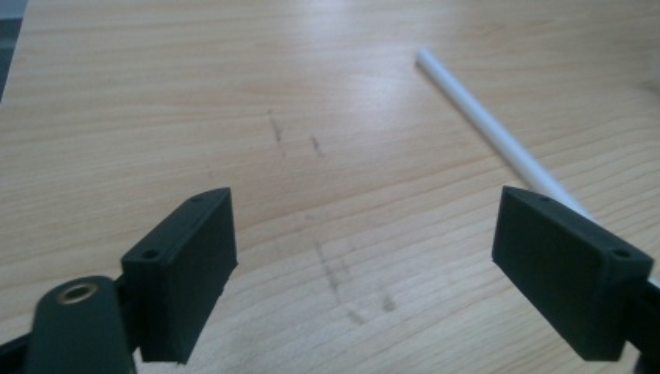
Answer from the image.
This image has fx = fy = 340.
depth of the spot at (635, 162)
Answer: 235 millimeters
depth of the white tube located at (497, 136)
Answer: 224 millimeters
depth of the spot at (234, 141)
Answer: 200 millimeters
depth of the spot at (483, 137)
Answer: 231 millimeters
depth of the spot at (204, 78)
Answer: 233 millimeters
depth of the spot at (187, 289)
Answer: 69 millimeters
